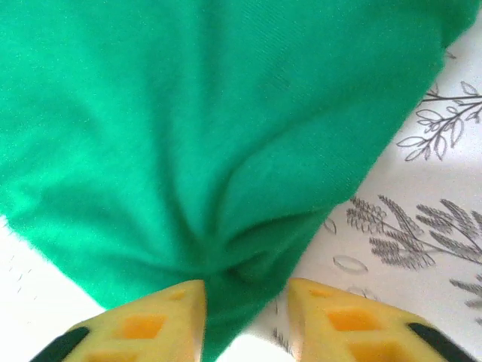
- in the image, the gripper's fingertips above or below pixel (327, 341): above
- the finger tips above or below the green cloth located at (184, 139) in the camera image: below
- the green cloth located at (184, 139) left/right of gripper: left
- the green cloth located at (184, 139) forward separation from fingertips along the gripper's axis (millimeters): 25
